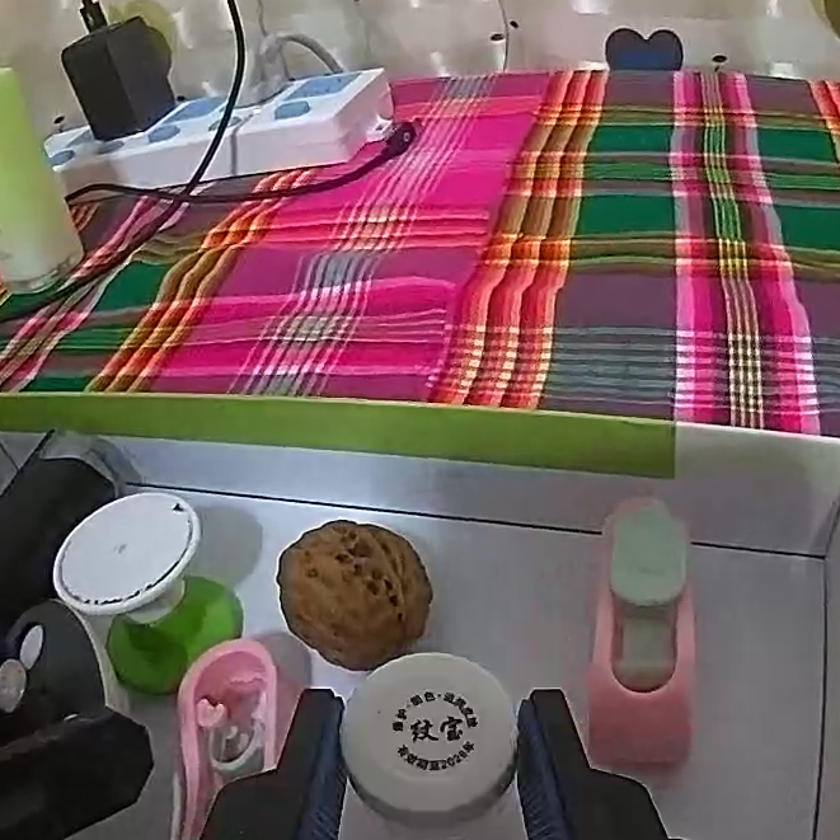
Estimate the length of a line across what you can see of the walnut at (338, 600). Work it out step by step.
Actual size ≈ 2.9 cm
Edge pixels: (288, 626), (419, 560)
Size in pixels = √((419 - 288)² + (626 - 560)²) = 147 px
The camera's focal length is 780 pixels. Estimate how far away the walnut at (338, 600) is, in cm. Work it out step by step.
Depth = focal length × actual size / size in pixels = 780 × 2.9 / 147 = 15.4 cm
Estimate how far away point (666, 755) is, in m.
0.13
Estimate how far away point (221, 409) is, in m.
0.18
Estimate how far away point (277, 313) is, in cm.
26.2
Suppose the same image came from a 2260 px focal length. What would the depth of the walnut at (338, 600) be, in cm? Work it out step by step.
Depth = focal length × actual size / size in pixels = 2260 × 2.9 / 147 = 44.6 cm
